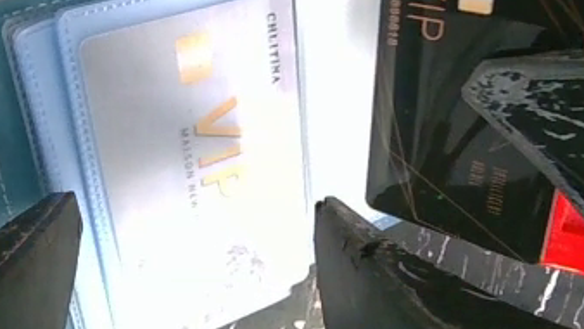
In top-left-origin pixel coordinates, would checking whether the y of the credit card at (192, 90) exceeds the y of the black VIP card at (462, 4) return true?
Yes

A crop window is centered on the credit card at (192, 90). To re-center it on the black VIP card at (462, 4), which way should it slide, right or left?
Right

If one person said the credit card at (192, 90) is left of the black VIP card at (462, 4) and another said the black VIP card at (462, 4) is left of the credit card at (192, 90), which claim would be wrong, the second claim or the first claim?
The second claim

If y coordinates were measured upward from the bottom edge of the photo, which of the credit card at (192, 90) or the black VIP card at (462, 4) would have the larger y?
The black VIP card

